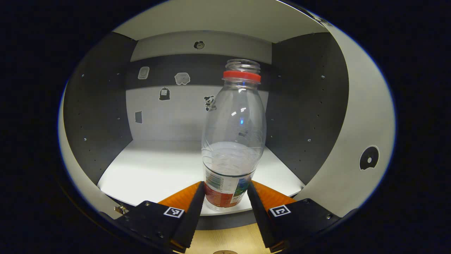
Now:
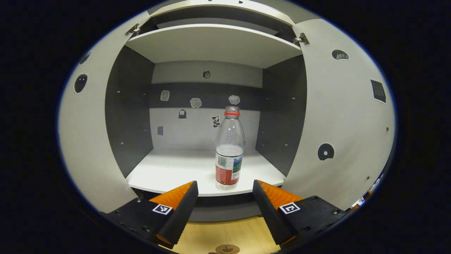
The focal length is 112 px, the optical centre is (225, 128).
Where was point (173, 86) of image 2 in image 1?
[155, 61]
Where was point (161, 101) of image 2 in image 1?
[140, 80]
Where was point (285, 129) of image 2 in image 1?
[309, 118]
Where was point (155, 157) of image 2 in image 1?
[134, 153]
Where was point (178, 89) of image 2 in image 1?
[161, 63]
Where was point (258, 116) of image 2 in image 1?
[265, 99]
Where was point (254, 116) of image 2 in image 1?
[261, 98]
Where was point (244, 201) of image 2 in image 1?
hidden
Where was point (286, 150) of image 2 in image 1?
[308, 148]
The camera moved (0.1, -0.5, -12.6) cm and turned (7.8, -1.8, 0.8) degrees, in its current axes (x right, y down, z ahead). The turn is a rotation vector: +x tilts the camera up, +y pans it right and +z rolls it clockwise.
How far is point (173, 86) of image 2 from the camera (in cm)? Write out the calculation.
In image 1: (155, 61)
Lens distortion: too large to triangulate
Depth by eye ≈ 40.8 cm
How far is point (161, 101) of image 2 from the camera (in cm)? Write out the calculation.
In image 1: (140, 80)
Lens distortion: too large to triangulate
Depth by eye ≈ 41.2 cm
